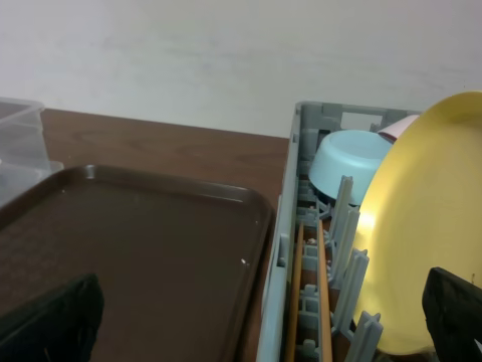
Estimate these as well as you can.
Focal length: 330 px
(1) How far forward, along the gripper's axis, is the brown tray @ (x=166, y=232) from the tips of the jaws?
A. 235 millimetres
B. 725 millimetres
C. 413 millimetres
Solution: A. 235 millimetres
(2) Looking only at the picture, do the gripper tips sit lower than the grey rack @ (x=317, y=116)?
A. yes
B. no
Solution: A. yes
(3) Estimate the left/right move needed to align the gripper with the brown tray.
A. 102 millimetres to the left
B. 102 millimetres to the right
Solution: A. 102 millimetres to the left
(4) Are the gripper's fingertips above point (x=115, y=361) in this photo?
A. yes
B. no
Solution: A. yes
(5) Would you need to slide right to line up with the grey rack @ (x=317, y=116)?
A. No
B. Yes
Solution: B. Yes
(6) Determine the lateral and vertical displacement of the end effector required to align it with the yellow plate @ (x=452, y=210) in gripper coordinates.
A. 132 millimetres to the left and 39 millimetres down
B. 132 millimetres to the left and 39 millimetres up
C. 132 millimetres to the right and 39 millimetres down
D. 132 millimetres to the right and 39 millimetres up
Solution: C. 132 millimetres to the right and 39 millimetres down
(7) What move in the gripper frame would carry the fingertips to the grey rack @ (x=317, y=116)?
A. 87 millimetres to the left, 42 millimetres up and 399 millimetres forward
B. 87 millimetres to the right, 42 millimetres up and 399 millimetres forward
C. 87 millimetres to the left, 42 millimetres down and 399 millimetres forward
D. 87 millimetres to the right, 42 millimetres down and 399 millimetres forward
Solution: D. 87 millimetres to the right, 42 millimetres down and 399 millimetres forward
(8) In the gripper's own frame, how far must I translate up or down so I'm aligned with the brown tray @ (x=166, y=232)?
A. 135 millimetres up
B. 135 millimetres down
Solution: B. 135 millimetres down
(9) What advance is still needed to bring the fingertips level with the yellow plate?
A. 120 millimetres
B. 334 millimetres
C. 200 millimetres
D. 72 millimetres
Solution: A. 120 millimetres
